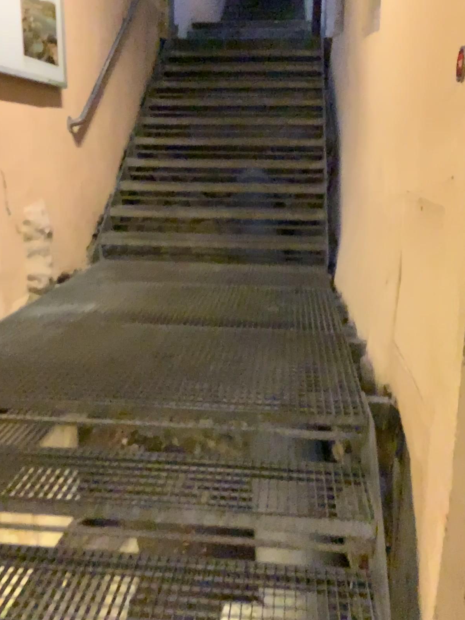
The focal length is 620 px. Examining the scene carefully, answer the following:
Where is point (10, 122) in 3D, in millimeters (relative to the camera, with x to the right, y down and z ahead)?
(-1119, -944, 3141)

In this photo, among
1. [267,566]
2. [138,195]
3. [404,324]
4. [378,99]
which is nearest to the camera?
[267,566]

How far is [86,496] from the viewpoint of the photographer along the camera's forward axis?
1.78 meters

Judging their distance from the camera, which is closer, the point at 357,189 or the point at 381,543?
the point at 381,543

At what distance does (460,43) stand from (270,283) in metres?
2.58

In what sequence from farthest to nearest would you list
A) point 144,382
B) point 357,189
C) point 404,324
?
point 357,189, point 144,382, point 404,324

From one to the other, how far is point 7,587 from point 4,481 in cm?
31

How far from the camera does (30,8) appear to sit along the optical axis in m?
3.24

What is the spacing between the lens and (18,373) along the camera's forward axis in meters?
2.22

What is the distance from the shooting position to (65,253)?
395 centimetres

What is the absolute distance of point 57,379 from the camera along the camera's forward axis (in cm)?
217

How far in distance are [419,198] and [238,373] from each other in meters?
0.90

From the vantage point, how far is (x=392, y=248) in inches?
85.9

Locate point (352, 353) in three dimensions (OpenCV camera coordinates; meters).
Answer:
(0.49, 0.18, 2.56)

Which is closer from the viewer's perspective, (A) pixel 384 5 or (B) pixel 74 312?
(A) pixel 384 5

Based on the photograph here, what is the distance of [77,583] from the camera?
1.67 meters

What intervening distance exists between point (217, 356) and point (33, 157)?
1760 mm

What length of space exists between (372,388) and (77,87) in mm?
2983

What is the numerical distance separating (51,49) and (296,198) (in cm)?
199

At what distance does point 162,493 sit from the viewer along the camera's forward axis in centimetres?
180

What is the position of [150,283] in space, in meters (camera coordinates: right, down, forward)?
(-0.50, -0.16, 3.78)

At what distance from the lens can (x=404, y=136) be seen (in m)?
2.04

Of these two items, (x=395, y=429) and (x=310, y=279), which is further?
(x=310, y=279)
